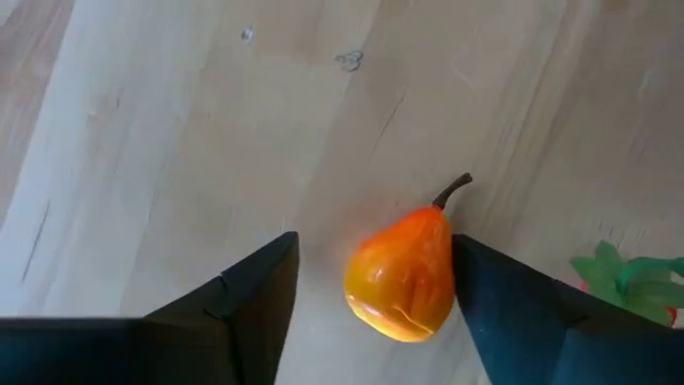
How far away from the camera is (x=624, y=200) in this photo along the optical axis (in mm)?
112

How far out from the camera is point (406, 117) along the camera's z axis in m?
0.109

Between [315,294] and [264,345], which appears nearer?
[264,345]

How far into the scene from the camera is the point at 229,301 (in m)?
0.065

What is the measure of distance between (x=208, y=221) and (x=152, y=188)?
0.021 metres

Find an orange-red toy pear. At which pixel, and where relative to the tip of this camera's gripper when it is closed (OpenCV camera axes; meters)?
(404, 275), offset (0.005, 0.001, -0.024)

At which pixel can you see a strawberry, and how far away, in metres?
(631,280), 0.100 metres

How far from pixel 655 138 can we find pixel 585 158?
0.023 metres

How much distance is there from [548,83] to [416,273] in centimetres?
7.5

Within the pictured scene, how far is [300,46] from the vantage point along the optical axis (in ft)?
0.351

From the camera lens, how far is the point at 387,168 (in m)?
0.111

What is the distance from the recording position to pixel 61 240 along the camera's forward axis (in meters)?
0.111

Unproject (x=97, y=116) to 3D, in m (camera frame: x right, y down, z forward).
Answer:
(-0.077, -0.025, 0.108)

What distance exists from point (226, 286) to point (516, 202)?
9.2 centimetres

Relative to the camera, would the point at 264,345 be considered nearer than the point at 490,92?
Yes

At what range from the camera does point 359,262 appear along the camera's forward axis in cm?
9.4

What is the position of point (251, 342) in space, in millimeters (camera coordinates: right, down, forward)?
(-17, 27, 64)

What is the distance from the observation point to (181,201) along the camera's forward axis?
111 mm
